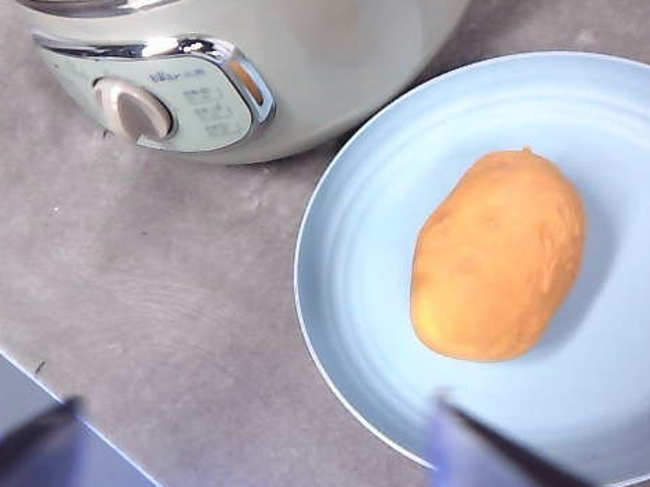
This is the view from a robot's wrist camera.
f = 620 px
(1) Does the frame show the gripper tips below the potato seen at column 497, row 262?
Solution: Yes.
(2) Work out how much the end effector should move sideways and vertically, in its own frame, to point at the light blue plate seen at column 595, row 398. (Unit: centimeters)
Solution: Right by 13.8 centimeters / down by 6.0 centimeters.
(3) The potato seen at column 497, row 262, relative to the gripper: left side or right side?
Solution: Right.
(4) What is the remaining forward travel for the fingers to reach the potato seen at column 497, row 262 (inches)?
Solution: 4.2 inches.
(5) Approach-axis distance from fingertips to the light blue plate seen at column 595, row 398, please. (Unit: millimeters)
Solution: 106 millimeters.
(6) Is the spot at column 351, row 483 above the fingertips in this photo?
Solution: No.
